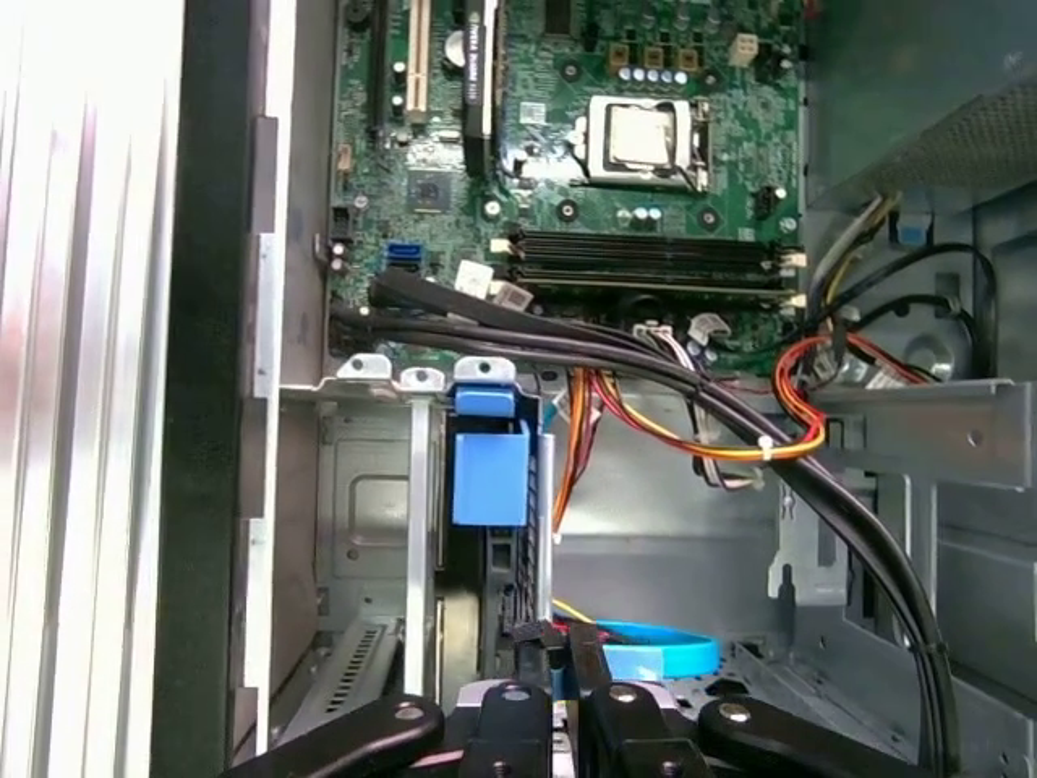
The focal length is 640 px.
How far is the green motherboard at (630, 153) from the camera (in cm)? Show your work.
Real size ≈ 24.6 cm
Edges: (332, 153), (799, 153)
Apparent size = 799 - 332 = 467 px
Distance = focal length × real size / apparent size = 640 × 24.6 / 467 = 33.7 cm
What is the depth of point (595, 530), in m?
0.342
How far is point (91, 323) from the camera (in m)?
0.330
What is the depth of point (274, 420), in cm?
17.2
